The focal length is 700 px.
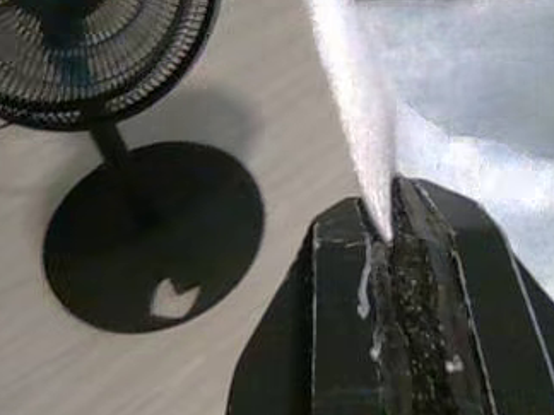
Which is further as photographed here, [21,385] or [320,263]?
[21,385]

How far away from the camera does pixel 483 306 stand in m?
0.069

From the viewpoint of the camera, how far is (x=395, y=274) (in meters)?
0.076

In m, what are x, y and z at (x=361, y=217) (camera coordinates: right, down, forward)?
(0.011, 0.001, 0.086)

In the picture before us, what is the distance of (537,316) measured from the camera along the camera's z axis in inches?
2.69

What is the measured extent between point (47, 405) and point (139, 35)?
498 millimetres

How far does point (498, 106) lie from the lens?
135 mm

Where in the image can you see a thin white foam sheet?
(486,116)

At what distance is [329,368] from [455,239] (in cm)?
2.1

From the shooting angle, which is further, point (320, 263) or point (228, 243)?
point (228, 243)

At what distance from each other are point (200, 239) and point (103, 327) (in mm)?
171

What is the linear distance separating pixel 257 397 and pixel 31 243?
106.9 centimetres

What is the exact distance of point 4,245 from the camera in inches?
42.70

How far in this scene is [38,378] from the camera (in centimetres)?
95.6

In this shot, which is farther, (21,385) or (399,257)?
(21,385)

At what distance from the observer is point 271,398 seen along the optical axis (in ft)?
0.223

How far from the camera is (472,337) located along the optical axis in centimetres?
6.6

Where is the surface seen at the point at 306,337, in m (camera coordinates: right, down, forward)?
(0.003, 0.013, 0.071)
